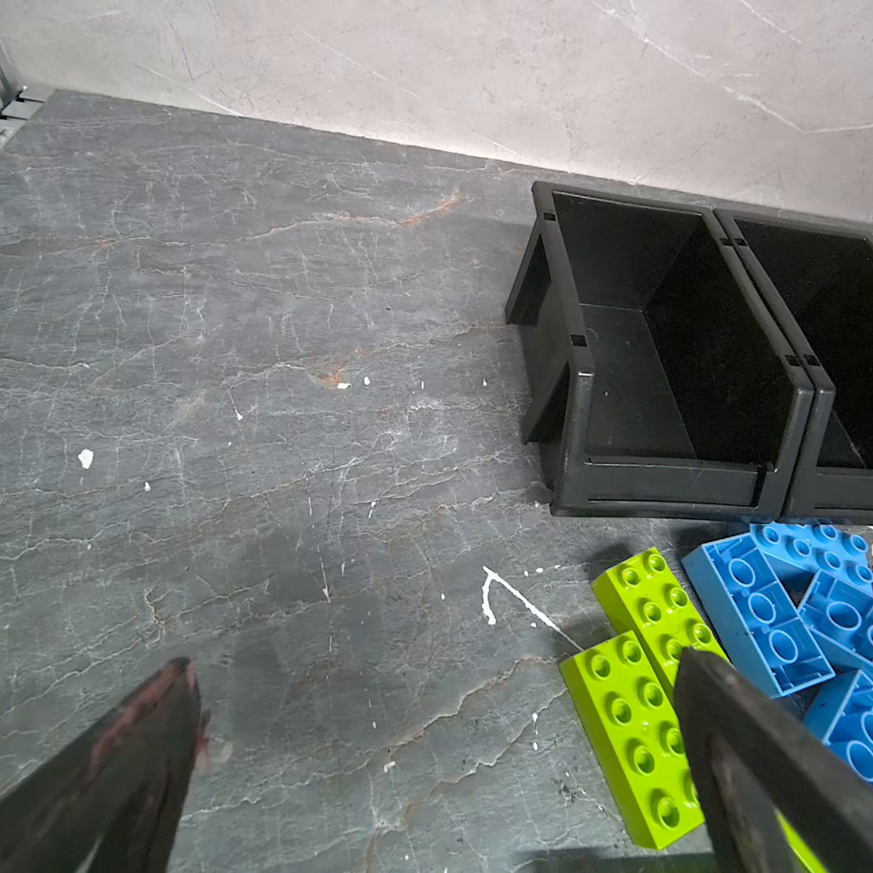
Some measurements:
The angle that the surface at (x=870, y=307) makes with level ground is 86 degrees.
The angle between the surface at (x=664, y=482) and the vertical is 36 degrees.
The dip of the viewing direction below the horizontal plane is 55 degrees.
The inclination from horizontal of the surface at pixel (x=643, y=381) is 3 degrees.
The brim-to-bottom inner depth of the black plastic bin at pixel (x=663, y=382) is 76 mm.
